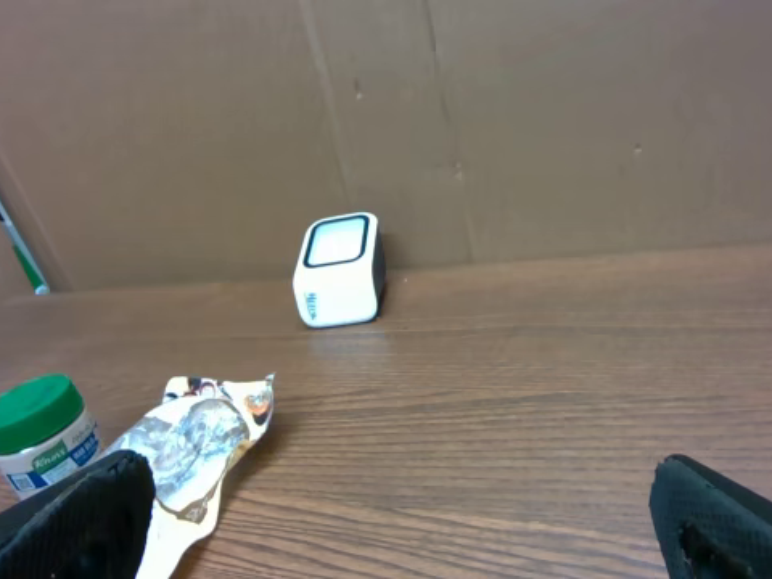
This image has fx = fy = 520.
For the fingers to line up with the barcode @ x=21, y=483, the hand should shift 0.282 m left.
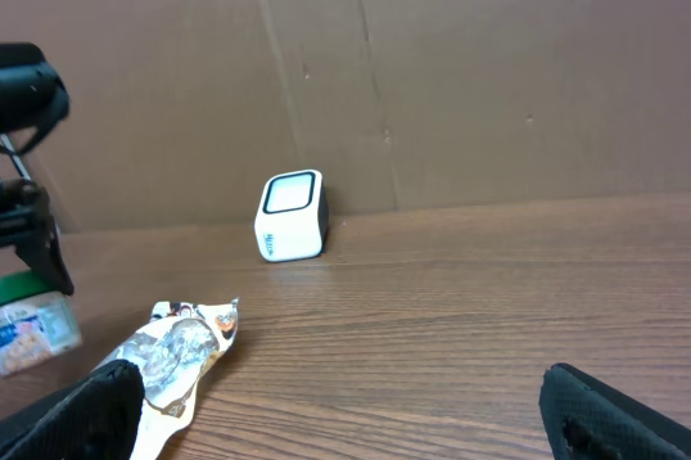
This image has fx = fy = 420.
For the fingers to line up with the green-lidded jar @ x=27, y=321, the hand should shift 0.262 m left.
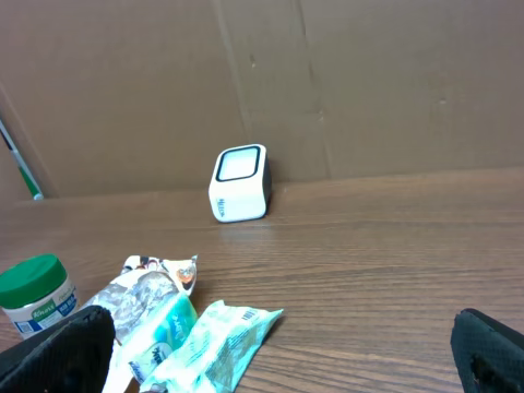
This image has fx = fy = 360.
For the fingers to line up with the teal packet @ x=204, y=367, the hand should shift 0.064 m left.
